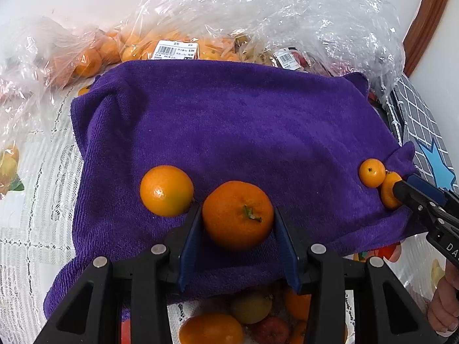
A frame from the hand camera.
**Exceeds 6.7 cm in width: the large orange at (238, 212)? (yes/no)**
No

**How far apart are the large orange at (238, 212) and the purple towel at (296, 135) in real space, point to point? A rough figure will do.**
It comes to 13 cm.

